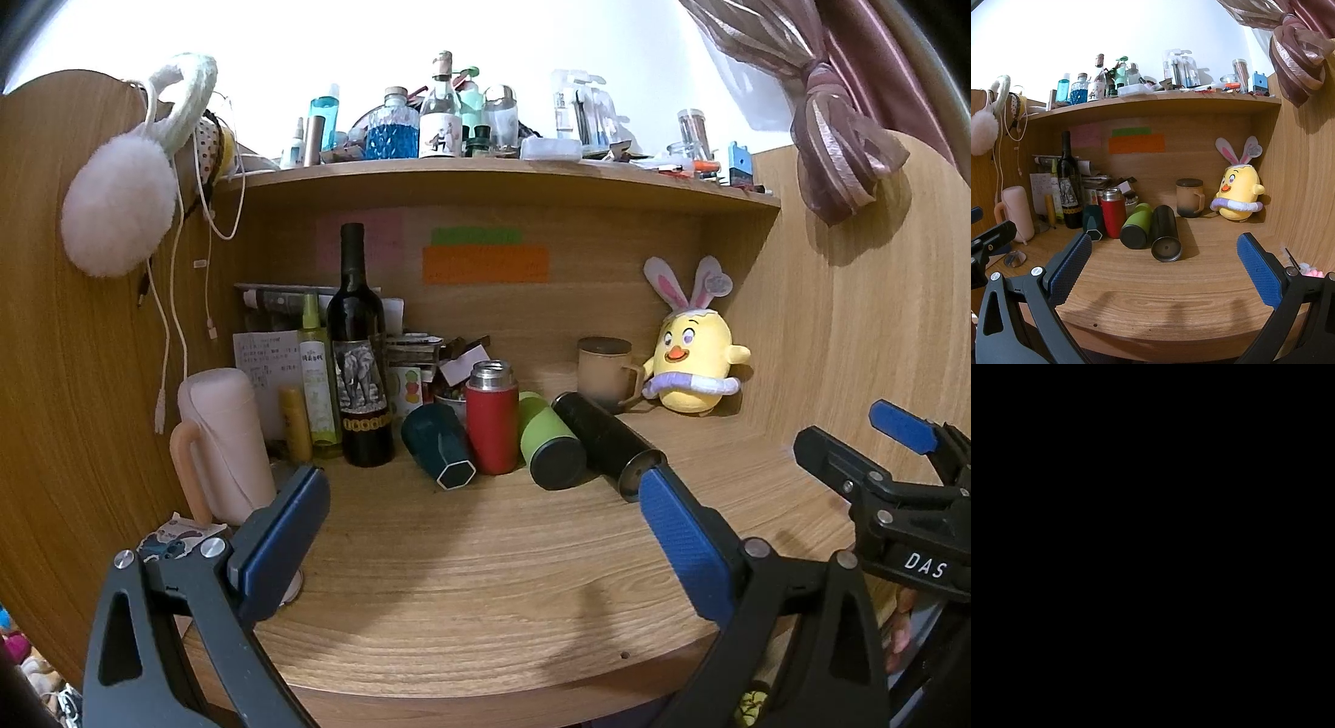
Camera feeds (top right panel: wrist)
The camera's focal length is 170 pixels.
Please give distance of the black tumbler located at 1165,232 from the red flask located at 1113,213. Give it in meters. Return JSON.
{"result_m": 0.148}

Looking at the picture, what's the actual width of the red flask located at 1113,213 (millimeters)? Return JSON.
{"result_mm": 59}

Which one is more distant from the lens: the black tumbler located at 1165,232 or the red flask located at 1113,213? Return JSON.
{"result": "red flask"}

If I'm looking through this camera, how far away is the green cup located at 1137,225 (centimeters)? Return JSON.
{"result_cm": 37.6}

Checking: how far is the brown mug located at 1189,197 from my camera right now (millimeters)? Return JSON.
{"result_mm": 536}

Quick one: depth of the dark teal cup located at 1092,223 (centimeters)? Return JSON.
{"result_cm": 41.2}

